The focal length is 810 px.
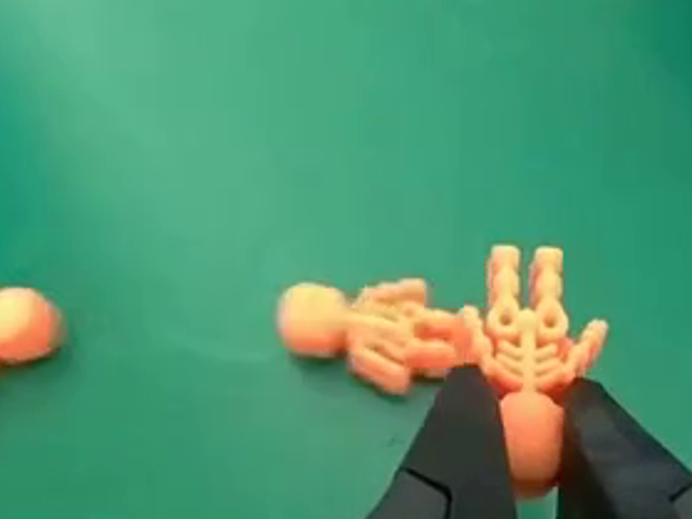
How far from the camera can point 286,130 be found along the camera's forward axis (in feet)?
0.638

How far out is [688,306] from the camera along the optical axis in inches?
5.98

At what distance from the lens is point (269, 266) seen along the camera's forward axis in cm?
17.4

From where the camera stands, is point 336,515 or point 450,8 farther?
point 450,8

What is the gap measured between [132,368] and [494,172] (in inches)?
3.39

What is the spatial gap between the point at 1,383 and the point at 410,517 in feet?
0.405

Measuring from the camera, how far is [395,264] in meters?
0.169

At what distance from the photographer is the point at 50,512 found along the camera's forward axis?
5.97 inches

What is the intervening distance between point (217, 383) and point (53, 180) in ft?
0.227

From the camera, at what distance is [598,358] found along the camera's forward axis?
149 millimetres

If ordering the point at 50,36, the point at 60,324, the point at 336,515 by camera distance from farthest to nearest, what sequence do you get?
the point at 50,36, the point at 60,324, the point at 336,515

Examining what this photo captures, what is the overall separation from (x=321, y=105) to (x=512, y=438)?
0.125 m

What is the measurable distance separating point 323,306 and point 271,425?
25 millimetres

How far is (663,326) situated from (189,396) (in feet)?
0.304

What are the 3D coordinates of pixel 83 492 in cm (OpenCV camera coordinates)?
(-4.7, 4.3, 15.3)

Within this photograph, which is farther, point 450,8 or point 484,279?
point 450,8

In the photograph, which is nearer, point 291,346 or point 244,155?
point 291,346

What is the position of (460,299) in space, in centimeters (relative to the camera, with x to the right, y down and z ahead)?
(2.3, 0.8, 16.1)

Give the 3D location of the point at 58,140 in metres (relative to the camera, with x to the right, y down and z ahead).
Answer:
(-0.067, -0.028, 0.202)

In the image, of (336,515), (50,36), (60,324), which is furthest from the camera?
(50,36)

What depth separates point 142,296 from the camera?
0.573 feet

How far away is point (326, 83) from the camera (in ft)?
0.659

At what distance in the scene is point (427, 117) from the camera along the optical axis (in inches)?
7.46
